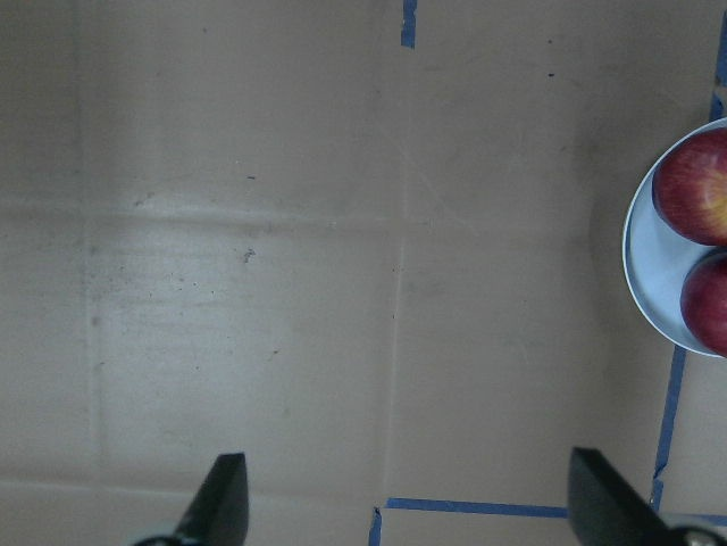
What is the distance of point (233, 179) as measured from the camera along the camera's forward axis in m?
0.406

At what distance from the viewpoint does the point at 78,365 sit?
1.417ft

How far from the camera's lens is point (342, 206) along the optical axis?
0.408m

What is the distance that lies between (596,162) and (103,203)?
1.246 feet

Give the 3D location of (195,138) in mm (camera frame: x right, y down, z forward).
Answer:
(-129, -102, 402)

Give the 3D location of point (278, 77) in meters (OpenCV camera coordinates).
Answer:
(-0.065, -0.145, 0.394)

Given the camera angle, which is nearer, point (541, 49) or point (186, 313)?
point (541, 49)

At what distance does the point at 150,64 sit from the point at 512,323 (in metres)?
0.341

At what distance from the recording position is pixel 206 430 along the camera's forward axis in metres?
0.438

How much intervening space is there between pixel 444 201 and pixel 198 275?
202 mm

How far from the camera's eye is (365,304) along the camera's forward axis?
0.420 metres

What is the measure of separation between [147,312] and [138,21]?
8.68 inches

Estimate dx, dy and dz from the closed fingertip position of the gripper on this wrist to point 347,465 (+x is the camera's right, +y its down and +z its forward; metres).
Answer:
(-0.027, 0.103, 0.281)

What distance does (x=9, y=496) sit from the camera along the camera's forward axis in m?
0.451

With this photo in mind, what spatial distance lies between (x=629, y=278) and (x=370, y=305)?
0.197 m

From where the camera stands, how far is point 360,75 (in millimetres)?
393

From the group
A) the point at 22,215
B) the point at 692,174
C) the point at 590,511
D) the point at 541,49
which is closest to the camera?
the point at 590,511

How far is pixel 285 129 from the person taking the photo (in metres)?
0.400

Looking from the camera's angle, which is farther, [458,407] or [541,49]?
[458,407]

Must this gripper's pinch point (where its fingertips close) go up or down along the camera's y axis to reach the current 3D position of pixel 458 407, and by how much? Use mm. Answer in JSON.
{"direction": "down", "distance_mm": 52}

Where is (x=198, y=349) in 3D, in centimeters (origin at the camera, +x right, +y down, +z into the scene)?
(-13.6, 6.2, 42.8)

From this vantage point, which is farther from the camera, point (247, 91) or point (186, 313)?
point (186, 313)

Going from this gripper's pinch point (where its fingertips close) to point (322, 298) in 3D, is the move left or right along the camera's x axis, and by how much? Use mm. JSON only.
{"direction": "left", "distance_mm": 47}

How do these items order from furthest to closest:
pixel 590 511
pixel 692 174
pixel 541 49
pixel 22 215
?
pixel 22 215 → pixel 541 49 → pixel 692 174 → pixel 590 511

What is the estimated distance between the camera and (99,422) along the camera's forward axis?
43.9 centimetres

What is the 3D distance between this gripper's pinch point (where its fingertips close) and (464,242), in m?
0.271

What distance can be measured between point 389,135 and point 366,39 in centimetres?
7.1
